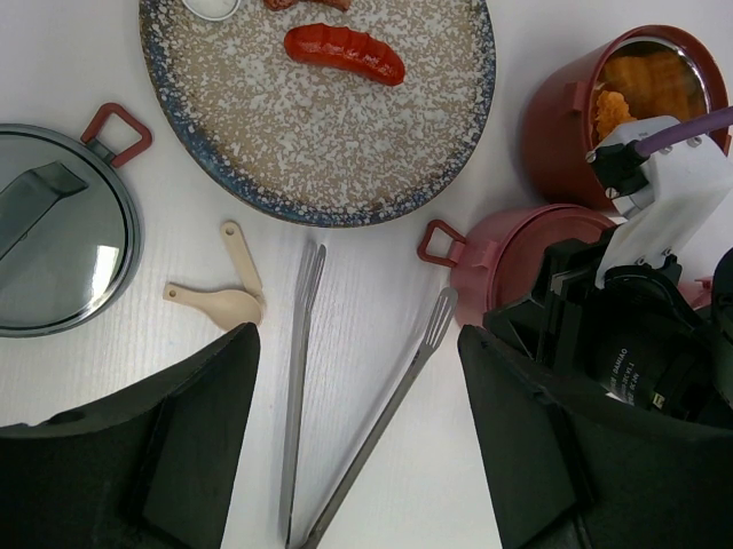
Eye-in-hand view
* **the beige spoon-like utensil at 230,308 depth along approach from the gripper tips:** 12.4 centimetres.
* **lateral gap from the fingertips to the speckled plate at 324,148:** Left 3.4 centimetres.
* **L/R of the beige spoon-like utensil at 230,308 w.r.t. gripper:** Left.
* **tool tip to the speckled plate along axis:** 22.6 centimetres.
